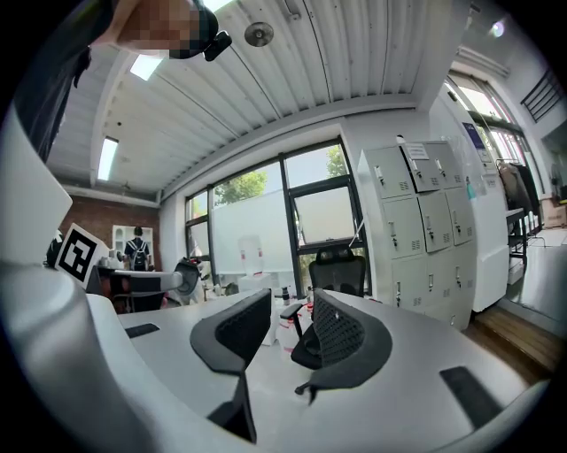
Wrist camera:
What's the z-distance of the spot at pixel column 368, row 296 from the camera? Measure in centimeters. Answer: I'd estimate 140.0 cm.
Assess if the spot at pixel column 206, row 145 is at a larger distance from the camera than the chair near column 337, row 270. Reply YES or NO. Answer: YES
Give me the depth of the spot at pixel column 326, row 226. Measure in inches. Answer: The depth is 73.8 in.
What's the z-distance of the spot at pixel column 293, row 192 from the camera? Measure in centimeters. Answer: The depth is 185.3 cm.
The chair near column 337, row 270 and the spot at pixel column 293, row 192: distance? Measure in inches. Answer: 46.9 in
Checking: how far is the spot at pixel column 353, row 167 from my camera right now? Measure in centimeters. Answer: I'd say 143.3 cm.
